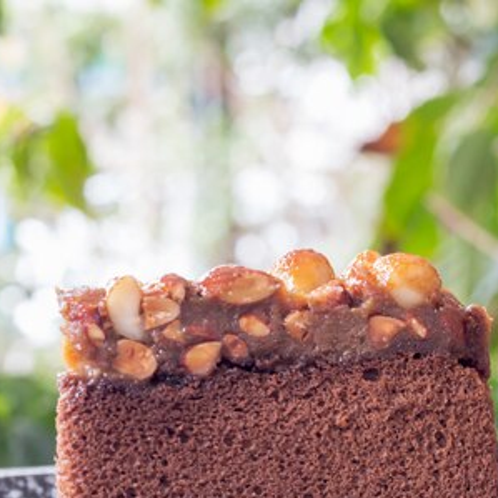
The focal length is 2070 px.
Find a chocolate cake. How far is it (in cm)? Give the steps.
Pixel: (277, 427)
Edge pixels: (60, 440), (490, 413)
Span in the image = sqrt((490 - 60)^2 + (440 - 413)^2) = 431 px
Real span: about 8.9 cm
Depth = focal length * real span / span in the image = 2070 * 8.9 / 431 = 42.7 cm
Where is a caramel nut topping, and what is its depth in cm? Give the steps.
Pixel: (268, 320)
Edge pixels: (62, 330), (482, 310)
Span in the image = sqrt((482 - 62)^2 + (330 - 310)^2) = 420 px
Real span: about 8.6 cm
Depth = focal length * real span / span in the image = 2070 * 8.6 / 420 = 42.4 cm
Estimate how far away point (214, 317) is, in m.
0.42
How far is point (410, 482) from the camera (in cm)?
42.8
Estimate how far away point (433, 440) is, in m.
0.43
